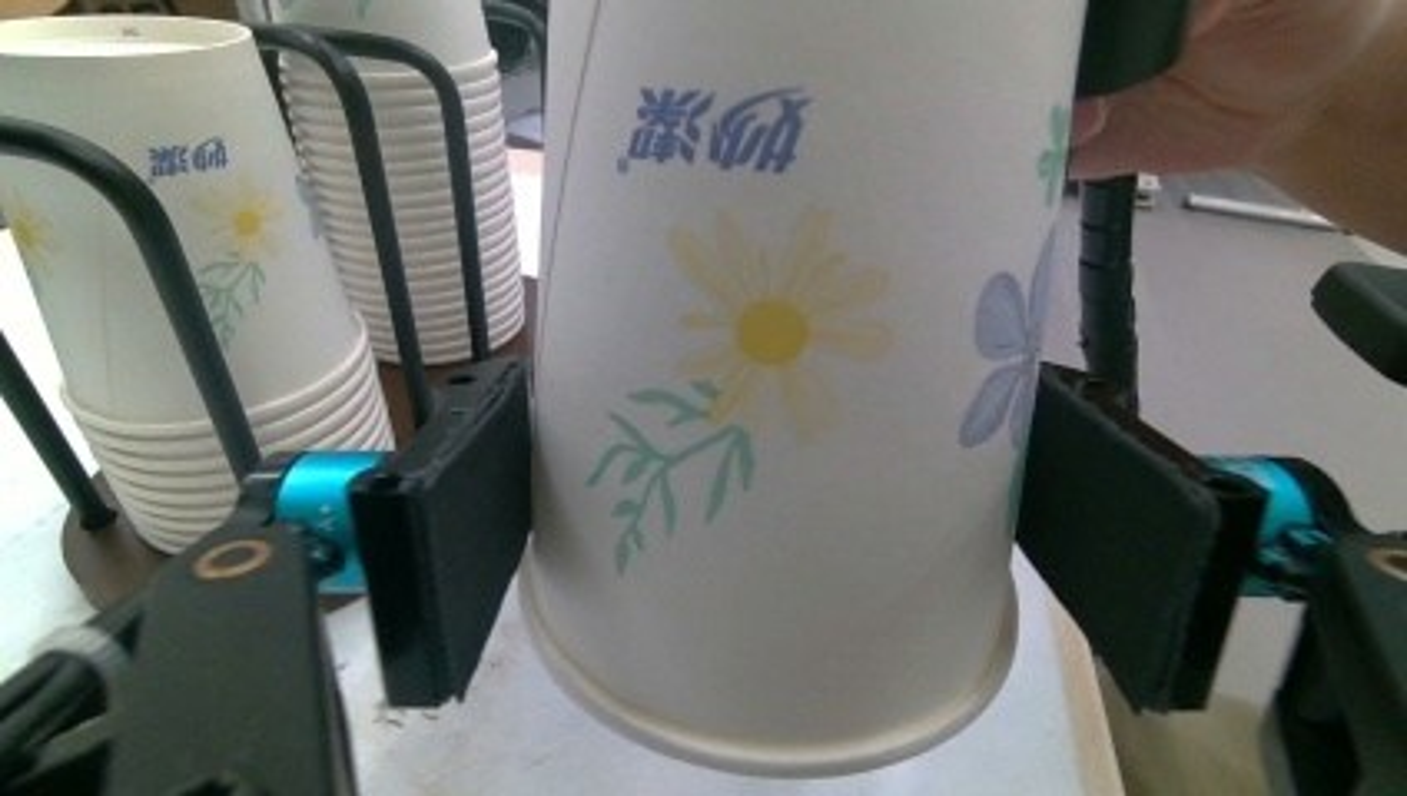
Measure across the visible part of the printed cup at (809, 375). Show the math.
Actual size ≈ 5.8 cm
Opposite edges: (539, 346), (1030, 400)
Size in the image = √((1030 - 539)² + (400 - 346)²) = 494 px
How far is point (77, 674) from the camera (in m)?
0.06
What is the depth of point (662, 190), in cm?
7.1
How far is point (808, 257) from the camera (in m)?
0.07
